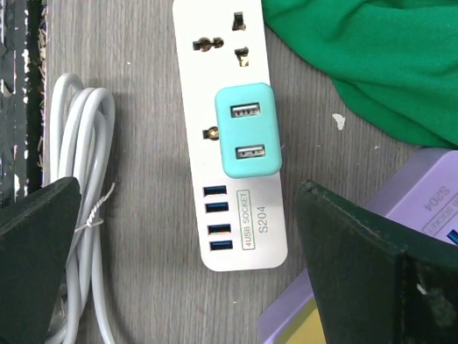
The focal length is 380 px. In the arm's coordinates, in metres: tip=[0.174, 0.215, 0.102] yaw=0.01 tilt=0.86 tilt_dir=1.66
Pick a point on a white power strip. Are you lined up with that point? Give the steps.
White power strip: at (218, 11)
Going straight down, the gripper lands at: (195, 171)
Error right in the image ≈ 0.013 m
Error up in the image ≈ 0.087 m
Image right, in the arm's axes = (cos(yaw), sin(yaw)) = (cos(0.01), sin(0.01)) = (1.000, 0.010)
Image up, in the arm's axes = (-sin(yaw), cos(yaw)) = (-0.010, 1.000)
Move = error right * image right + error up * image up = 0.013 * (1.000, 0.010) + 0.087 * (-0.010, 1.000) = (0.012, 0.087) m
New position = tip + move = (0.174, 0.215) + (0.012, 0.087) = (0.186, 0.302) m
Length of the move = sqrt(0.012^2 + 0.087^2) = 0.088 m
Lined up (within 0.02 m)? 0.088 >= 0.02, so no
